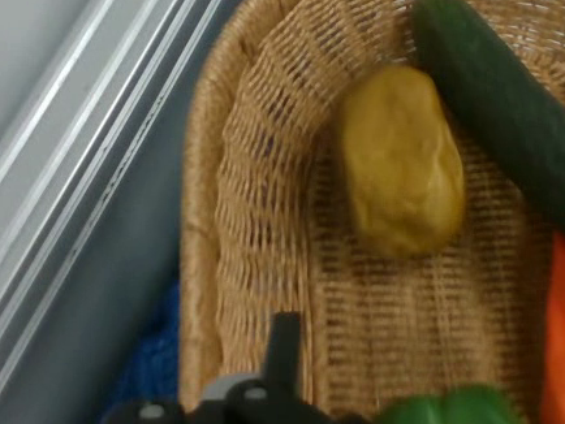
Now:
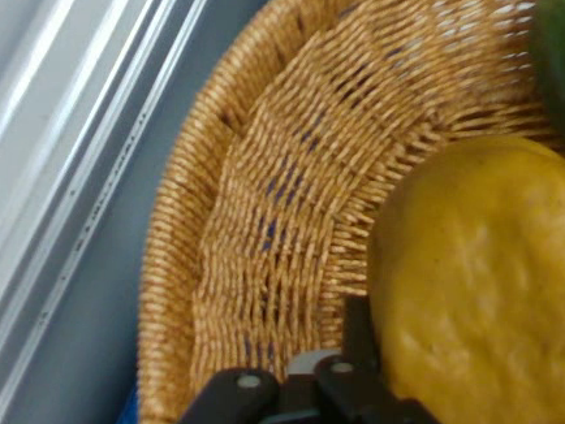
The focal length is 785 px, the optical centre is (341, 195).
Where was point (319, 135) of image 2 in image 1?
[306, 77]
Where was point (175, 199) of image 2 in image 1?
[208, 91]
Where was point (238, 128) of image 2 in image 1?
[251, 56]
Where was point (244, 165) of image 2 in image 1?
[253, 86]
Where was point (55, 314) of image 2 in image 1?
[82, 253]
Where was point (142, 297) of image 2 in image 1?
[185, 152]
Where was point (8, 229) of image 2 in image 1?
[55, 171]
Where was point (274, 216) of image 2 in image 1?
[272, 132]
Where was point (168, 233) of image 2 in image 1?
[203, 113]
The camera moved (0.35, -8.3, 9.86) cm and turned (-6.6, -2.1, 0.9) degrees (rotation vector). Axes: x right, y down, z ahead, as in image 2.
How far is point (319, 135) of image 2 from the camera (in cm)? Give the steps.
Same point in image 1: (306, 77)
Lens distortion: small
Corrected for the turn = (306, 77) rotated by (6.6, 2.1, -0.9) degrees = (332, -17)
Shift in y = -17 − 135 = -152 px
Pixels from centre = -17 − 195 = -212 px
Depth = (focal length × move down − pixels from centre × move ahead) / shift = (785 × (-8.3) − (-212) × 9.86) / (-152) = (-6515.5 − (-2090.32)) / (-152) = -4425.18 / (-152) = 29.1 cm
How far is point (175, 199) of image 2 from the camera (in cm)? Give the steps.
Same point in image 1: (208, 91)
Lens distortion: small
Corrected for the turn = (208, 91) rotated by (6.6, 2.1, -0.9) degrees = (232, 0)
Shift in y = 0 − 199 = -199 px
Pixels from centre = 0 − 195 = -195 px
Depth = (focal length × move down − pixels from centre × move ahead) / shift = (785 × (-8.3) − (-195) × 9.86) / (-199) = (-6515.5 − (-1922.7)) / (-199) = -4592.8 / (-199) = 23.1 cm
